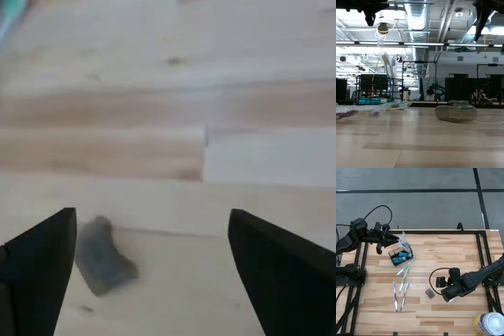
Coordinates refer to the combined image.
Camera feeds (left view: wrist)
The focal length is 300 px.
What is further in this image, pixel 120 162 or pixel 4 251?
pixel 120 162

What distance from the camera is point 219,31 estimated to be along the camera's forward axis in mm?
262

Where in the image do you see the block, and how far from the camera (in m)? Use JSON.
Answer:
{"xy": [103, 262], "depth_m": 0.262}

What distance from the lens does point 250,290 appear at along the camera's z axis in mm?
96

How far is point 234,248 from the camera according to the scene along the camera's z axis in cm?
10.5

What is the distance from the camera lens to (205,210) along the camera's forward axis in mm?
255

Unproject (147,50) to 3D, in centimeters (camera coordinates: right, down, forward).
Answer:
(-2.0, -10.6, 27.4)

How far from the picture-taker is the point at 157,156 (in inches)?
10.49

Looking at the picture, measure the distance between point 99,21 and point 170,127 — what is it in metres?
0.13

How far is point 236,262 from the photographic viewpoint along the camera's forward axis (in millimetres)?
104

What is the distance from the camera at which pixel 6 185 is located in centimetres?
29.8

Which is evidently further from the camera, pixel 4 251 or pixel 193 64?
pixel 193 64

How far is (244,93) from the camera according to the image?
25.5 centimetres

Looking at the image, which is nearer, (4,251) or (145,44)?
(4,251)

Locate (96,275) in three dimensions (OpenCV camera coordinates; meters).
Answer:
(-0.062, 0.094, 0.258)

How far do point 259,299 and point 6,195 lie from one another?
284 mm

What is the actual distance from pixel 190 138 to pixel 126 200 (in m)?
0.08

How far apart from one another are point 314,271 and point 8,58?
345mm
